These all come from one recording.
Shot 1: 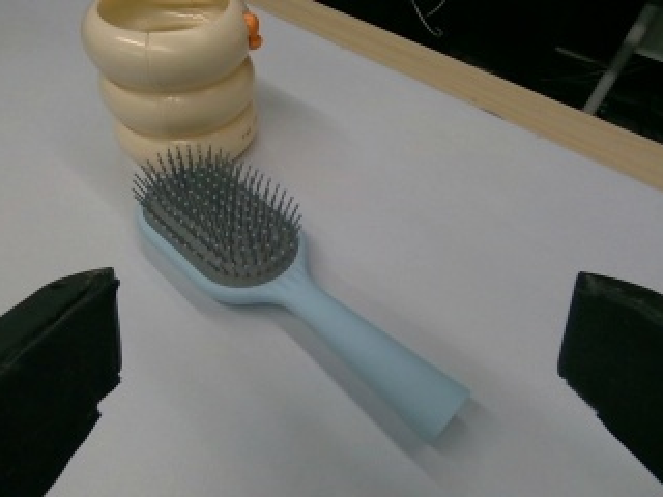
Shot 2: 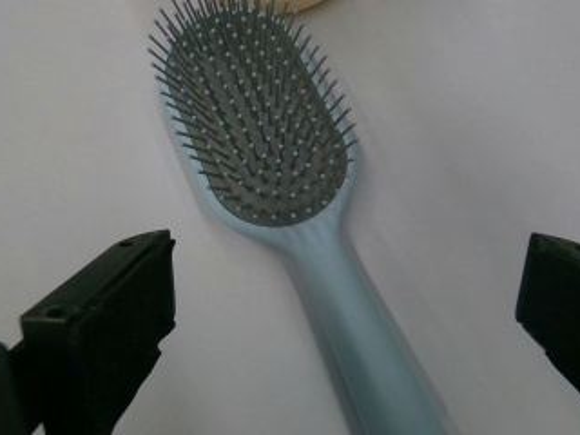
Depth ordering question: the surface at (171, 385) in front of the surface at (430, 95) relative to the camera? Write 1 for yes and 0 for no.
1
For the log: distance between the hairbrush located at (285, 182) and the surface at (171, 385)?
10.1 cm
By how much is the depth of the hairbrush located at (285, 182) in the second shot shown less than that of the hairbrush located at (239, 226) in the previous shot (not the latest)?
8.0 cm
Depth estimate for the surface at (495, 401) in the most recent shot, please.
16.7 cm
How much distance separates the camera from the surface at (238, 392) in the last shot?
17.1 cm
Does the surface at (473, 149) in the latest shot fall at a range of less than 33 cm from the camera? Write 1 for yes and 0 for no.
1
